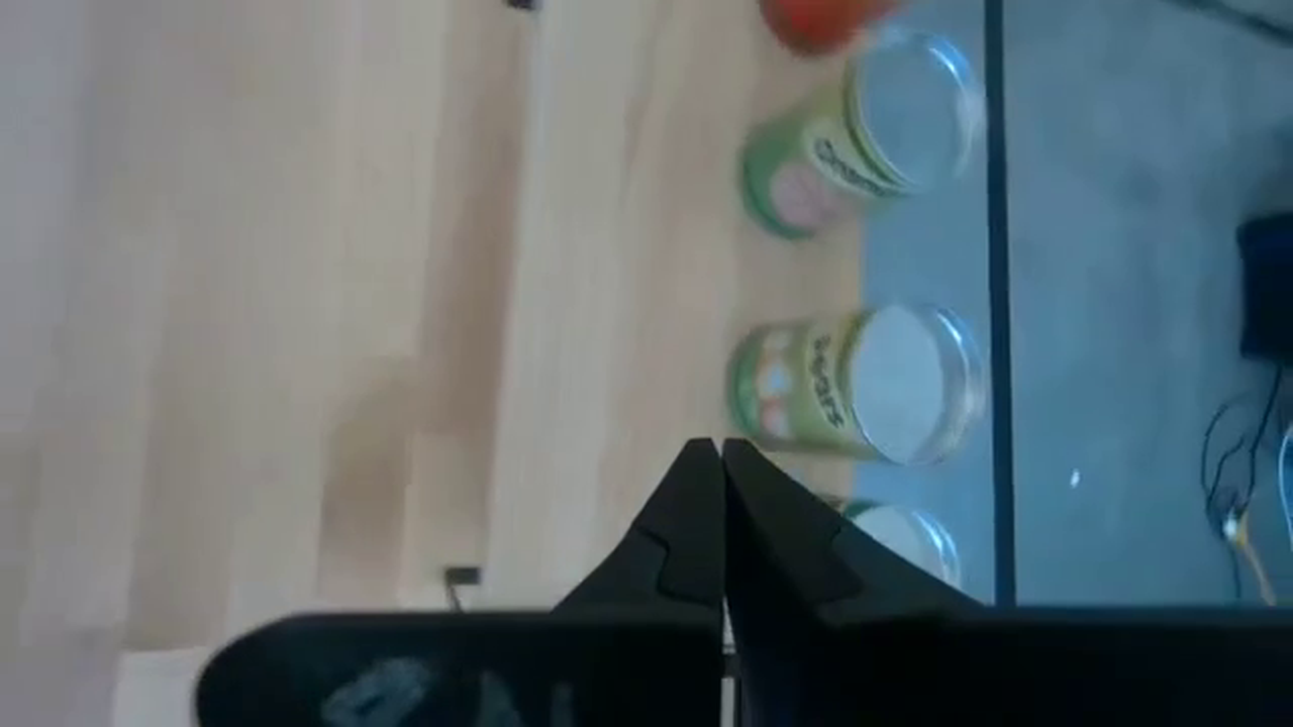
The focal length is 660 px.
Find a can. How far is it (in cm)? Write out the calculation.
Location: (877, 138)
Endpoints: (821, 87), (904, 197)
Apparent size = √((904 − 821)² + (197 − 87)²) = 138 px
Actual size ≈ 5.9 cm
Distance = focal length × actual size / apparent size = 660 × 5.9 / 138 = 28.2 cm
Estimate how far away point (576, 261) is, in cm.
31.4
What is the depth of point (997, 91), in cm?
182.5
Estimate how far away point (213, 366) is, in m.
0.381
